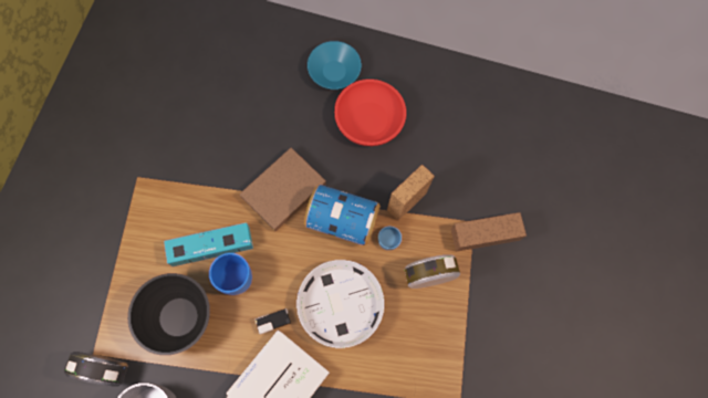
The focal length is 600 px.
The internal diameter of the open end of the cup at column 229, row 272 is 0.057 m.
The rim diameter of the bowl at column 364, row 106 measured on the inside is 0.116 m.
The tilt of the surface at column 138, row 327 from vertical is 21 degrees.
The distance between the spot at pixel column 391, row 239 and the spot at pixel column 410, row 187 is 0.117 m.
